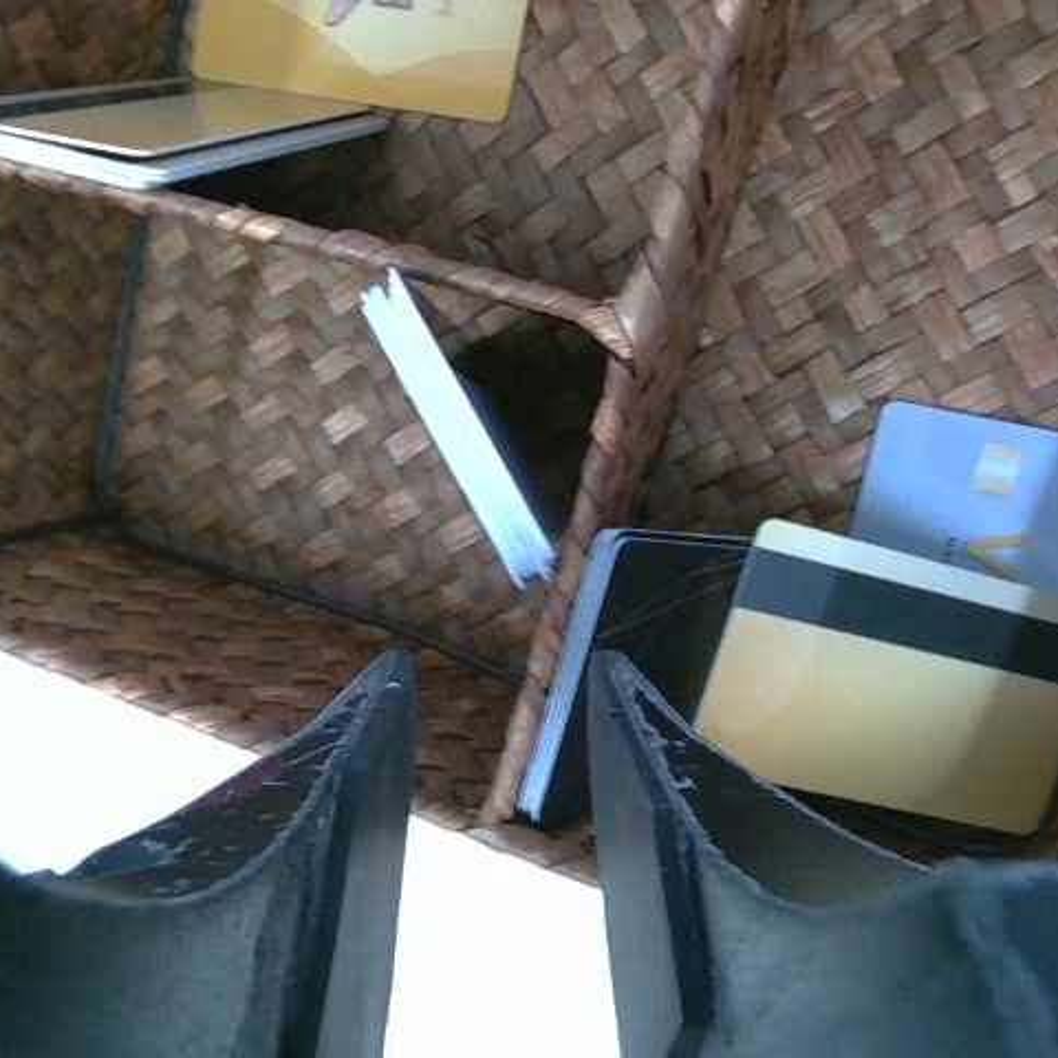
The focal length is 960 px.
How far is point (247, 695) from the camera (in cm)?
19.9
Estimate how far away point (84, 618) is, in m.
0.214
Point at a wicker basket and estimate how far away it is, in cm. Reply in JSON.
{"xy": [166, 508], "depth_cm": 26.9}
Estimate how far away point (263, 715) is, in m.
0.191
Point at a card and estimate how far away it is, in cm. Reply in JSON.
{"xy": [997, 497], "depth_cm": 21.1}
